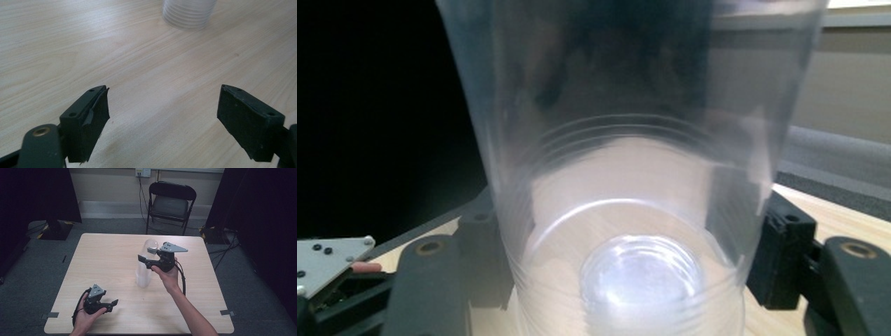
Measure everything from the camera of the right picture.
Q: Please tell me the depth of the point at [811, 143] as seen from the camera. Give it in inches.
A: 58.9 inches
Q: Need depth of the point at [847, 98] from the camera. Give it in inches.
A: 50.2 inches
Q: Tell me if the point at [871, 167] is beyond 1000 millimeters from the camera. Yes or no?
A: Yes
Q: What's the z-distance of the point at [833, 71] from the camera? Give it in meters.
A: 1.273 meters
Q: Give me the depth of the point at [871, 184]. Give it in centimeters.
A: 134.2 centimeters
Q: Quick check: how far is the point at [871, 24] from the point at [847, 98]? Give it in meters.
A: 0.285 meters
